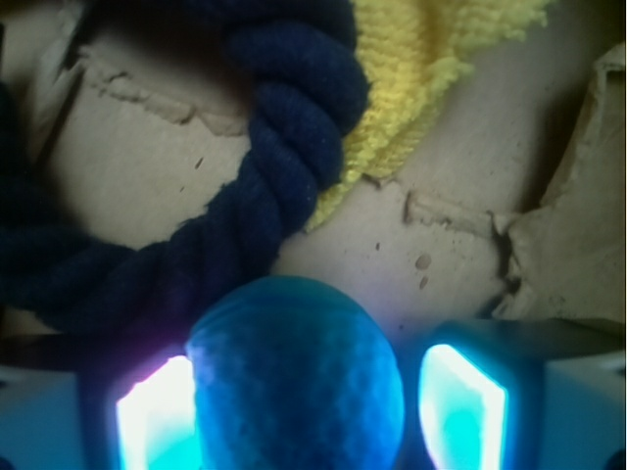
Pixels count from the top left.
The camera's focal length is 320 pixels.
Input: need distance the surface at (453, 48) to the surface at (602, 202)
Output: Best guess: 6.0 centimeters.
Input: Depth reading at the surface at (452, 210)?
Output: Around 7.3 centimeters.
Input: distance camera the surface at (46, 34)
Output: Maybe 6.5 centimeters.
